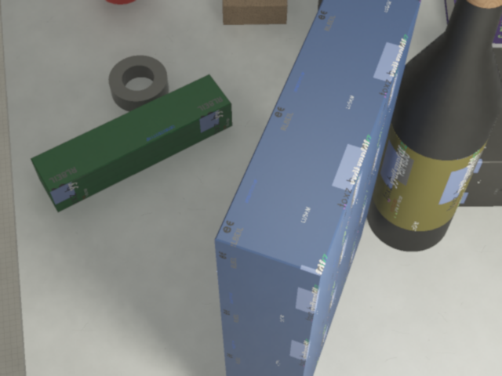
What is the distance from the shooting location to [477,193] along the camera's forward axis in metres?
0.719

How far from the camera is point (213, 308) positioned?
68.8cm

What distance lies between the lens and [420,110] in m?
0.559

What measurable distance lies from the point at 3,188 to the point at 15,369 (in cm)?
39.2

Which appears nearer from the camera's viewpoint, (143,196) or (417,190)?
(417,190)

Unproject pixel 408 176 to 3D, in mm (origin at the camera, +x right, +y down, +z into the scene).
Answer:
(122, -9, 620)

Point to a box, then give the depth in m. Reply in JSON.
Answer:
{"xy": [132, 142], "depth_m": 0.732}

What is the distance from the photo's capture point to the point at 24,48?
2.754 feet

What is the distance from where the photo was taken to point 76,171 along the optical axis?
0.716m

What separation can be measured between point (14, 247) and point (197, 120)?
947mm

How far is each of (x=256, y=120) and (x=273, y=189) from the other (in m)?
0.396

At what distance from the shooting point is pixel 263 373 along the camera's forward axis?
53.1 centimetres

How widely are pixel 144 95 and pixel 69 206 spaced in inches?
5.23

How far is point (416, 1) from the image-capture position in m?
0.467

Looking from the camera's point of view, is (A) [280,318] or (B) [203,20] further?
(B) [203,20]

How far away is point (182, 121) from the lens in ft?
2.442

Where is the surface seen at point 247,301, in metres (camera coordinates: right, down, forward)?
(-0.002, 0.062, 0.437)

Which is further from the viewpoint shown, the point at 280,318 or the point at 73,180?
the point at 73,180
